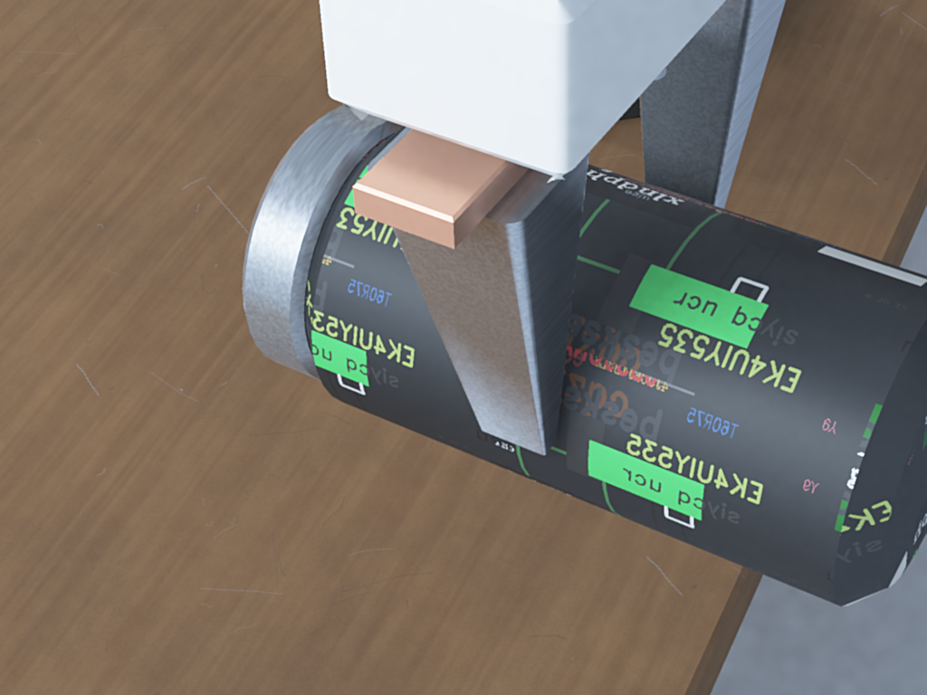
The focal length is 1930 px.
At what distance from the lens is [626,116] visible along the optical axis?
73.9 cm

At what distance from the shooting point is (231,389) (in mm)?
648

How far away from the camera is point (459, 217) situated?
283mm

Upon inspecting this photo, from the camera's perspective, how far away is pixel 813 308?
337 millimetres

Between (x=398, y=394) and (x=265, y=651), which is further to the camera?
(x=265, y=651)

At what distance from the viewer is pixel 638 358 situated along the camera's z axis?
34.3 centimetres

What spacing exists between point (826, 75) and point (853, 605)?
0.752 meters

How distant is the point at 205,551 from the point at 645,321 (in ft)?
0.943

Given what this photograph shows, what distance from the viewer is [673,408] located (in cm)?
34.1

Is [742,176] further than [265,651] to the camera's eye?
Yes

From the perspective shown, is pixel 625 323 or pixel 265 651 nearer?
pixel 625 323

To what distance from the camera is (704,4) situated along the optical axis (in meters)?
0.305

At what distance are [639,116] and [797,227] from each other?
8.2cm

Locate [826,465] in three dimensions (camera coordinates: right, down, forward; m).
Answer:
(0.062, 0.020, 0.329)

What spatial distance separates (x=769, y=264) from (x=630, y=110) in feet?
1.308

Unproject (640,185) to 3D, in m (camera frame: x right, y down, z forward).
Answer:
(0.034, -0.031, 0.370)

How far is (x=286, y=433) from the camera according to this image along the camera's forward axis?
634mm
